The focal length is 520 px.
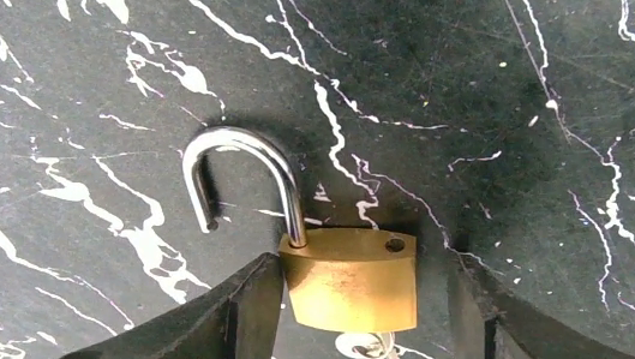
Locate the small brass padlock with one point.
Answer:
[351,279]

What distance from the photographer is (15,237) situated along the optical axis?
171 millimetres

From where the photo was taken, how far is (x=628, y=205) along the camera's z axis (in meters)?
0.122

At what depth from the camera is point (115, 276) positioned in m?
0.176

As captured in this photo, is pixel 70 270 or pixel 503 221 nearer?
pixel 503 221

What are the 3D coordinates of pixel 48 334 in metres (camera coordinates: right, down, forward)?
(-0.100, 0.059, 0.207)

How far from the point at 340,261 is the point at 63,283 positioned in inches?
4.05

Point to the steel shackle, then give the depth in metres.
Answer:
[285, 179], 0.135 metres

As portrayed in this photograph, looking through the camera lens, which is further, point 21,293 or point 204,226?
point 21,293

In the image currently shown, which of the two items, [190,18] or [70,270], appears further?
[70,270]

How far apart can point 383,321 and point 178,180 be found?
0.222 ft

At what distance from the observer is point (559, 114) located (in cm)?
11.0

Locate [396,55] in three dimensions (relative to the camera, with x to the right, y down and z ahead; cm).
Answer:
(1.7, -2.6, 11.0)

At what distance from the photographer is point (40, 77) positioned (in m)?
0.131

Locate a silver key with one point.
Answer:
(366,346)

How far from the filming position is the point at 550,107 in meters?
0.110

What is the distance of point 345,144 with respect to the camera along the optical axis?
0.415 feet

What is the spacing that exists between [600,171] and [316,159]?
0.227 feet

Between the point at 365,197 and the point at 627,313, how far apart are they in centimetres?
9.0

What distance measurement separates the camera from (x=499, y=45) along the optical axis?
103 millimetres
